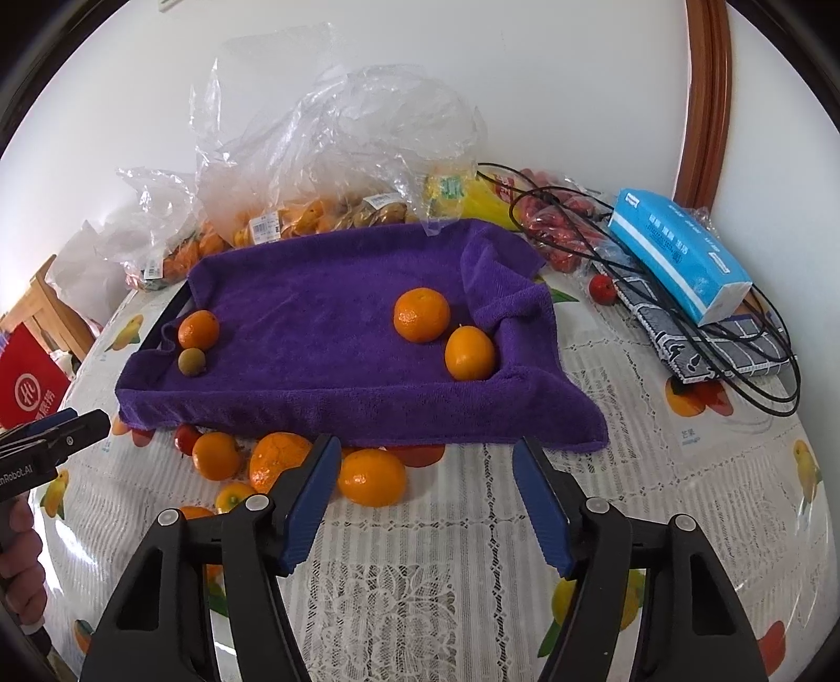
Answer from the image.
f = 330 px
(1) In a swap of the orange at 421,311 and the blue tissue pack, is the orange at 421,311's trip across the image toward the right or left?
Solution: right
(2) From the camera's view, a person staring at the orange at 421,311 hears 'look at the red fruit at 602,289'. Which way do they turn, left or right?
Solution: right
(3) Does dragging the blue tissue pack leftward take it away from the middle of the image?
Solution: no
